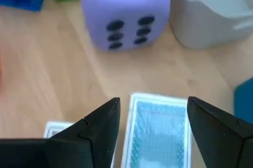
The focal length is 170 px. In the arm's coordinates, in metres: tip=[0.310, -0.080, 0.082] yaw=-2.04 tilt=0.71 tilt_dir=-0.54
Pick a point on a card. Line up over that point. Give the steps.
Card: at (158, 131)
Going straight down, the gripper lands at: (143, 115)
Offset right in the image ≈ 0.016 m
Offset up in the image ≈ -0.016 m
Image right, in the arm's axes = (cos(yaw), sin(yaw)) = (cos(-2.04), sin(-2.04)) = (-0.452, -0.892)
Image up, in the arm's axes = (-sin(yaw), cos(yaw)) = (0.892, -0.452)
Move = offset right × image right + offset up × image up = 0.016 × (-0.452, -0.892) + (-0.016) × (0.892, -0.452) = (-0.022, -0.007) m
Target = tip + move = (0.310, -0.080) + (-0.022, -0.007) = (0.288, -0.087) m
Length of the move = √((-0.022)² + (-0.007)²) = 0.023 m
Lined up before the move (within 0.02 m)? 0.023 ≥ 0.02, so no
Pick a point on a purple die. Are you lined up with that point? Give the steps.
Purple die: at (124, 8)
Going straight down, the gripper lands at: (143, 115)
Offset right in the image ≈ -0.021 m
Offset up in the image ≈ 0.077 m
Image right, in the arm's axes = (cos(yaw), sin(yaw)) = (cos(-2.04), sin(-2.04)) = (-0.452, -0.892)
Image up, in the arm's axes = (-sin(yaw), cos(yaw)) = (0.892, -0.452)
Move = offset right × image right + offset up × image up = -0.021 × (-0.452, -0.892) + 0.077 × (0.892, -0.452) = (0.078, -0.016) m
Target = tip + move = (0.310, -0.080) + (0.078, -0.016) = (0.388, -0.096) m
Length of the move = √(0.078² + (-0.016)²) = 0.080 m
Lined up (within 0.02 m)? 0.080 ≥ 0.02, so no
